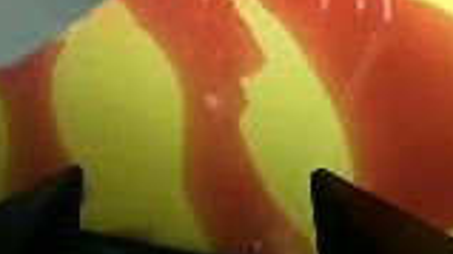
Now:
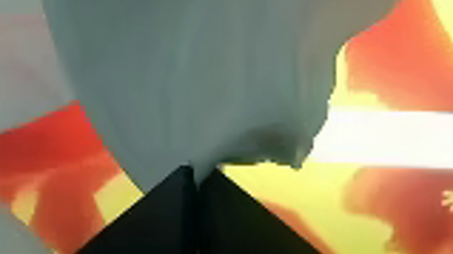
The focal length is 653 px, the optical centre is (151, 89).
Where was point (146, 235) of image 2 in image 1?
on the gripper
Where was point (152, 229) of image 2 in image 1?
on the gripper
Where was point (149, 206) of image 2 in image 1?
on the gripper
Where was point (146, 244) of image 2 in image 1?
on the gripper
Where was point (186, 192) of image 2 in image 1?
on the gripper
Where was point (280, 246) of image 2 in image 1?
on the gripper
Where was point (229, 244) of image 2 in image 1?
on the gripper
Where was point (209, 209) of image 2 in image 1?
on the gripper
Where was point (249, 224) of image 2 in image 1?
on the gripper
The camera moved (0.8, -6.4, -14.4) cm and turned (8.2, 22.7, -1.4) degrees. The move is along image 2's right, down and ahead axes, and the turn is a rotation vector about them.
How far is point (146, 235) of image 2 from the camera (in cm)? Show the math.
In image 1: it moves with the camera, so can't triangulate
Depth ≈ 12.1 cm
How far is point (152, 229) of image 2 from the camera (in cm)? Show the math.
In image 1: it moves with the camera, so can't triangulate
Depth ≈ 12.4 cm
